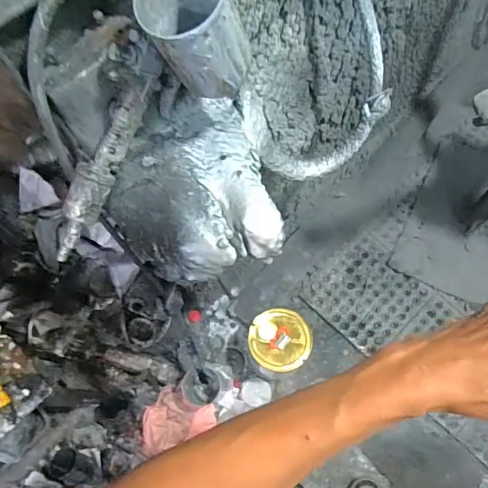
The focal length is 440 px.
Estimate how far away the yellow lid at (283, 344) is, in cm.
115.9
